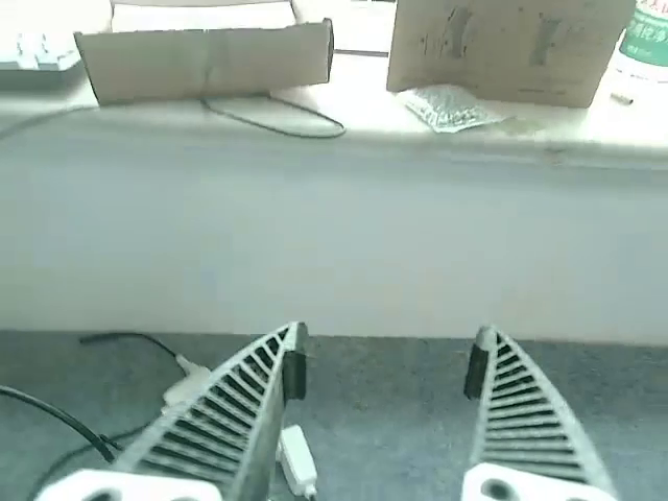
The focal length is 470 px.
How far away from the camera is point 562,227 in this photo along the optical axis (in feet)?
1.505

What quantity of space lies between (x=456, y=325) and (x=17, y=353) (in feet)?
1.579

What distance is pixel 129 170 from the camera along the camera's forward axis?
41.6 centimetres

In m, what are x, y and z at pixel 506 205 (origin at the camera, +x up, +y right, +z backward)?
(0.043, 0.151, -0.442)

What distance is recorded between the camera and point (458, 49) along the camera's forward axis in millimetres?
396

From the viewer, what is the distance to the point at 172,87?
36.9cm

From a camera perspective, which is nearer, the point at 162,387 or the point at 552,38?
the point at 552,38

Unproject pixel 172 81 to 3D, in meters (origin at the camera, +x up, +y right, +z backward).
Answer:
(0.131, -0.134, -0.366)

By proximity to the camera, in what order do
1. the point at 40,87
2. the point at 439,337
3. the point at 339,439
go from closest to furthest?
the point at 40,87 → the point at 339,439 → the point at 439,337

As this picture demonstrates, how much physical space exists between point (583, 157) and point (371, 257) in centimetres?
21.1

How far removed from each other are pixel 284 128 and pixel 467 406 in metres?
0.325

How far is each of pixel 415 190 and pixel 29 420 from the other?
42.3 cm

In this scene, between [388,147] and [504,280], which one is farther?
[504,280]

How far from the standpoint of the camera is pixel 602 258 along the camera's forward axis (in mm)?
483

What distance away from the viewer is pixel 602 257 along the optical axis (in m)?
0.482

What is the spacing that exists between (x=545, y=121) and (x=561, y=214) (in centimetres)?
9.5

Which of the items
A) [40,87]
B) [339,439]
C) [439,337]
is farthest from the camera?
[439,337]

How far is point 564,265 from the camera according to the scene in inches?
19.25

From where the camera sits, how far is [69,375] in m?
0.486

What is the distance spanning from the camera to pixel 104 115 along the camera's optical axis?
37.4cm

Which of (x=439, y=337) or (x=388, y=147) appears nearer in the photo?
(x=388, y=147)

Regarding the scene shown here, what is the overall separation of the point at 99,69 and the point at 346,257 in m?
0.264

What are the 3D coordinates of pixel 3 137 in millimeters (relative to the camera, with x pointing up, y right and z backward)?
(94, -281, -386)
